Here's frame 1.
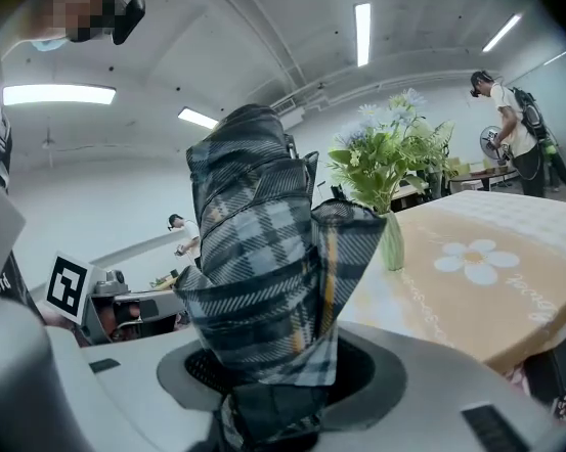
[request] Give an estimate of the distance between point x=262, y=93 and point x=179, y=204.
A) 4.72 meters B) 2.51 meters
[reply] B
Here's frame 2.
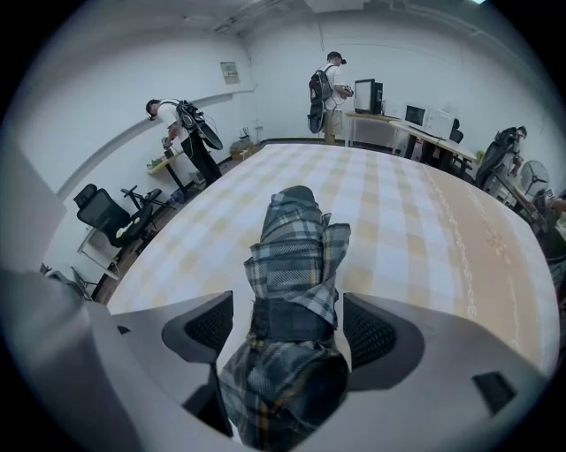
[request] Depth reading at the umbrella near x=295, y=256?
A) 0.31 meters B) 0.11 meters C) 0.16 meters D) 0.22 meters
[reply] B
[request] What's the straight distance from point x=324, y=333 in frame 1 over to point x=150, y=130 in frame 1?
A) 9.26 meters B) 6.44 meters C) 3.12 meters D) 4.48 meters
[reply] C
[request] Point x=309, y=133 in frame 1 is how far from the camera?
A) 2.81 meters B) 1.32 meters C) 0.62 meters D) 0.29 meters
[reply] A
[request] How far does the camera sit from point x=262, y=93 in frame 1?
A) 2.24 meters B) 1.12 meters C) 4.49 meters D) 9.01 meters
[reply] A
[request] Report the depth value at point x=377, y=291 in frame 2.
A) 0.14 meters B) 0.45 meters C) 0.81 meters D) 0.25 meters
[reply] A
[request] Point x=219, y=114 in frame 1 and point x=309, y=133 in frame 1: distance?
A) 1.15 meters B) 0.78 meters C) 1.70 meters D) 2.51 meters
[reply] C
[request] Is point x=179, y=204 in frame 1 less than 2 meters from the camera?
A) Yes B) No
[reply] B
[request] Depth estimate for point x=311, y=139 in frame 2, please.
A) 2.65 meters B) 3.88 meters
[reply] A
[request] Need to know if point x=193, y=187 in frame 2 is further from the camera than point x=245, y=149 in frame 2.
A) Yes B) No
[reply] B
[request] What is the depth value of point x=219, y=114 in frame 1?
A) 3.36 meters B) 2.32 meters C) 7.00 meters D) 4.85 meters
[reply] B
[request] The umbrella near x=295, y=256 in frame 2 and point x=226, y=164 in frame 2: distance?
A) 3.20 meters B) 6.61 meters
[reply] A
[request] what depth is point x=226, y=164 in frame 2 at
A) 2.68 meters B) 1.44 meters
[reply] A
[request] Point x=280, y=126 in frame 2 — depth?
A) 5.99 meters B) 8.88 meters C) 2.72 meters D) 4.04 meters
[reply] C
